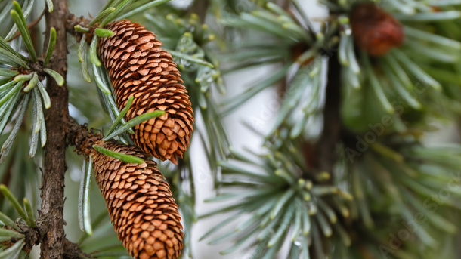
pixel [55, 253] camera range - 21.6 cm
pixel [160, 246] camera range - 20.1 cm
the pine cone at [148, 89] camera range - 21.6 cm
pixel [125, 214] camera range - 20.7 cm
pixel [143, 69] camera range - 21.8 cm
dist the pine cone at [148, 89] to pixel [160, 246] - 4.5 cm
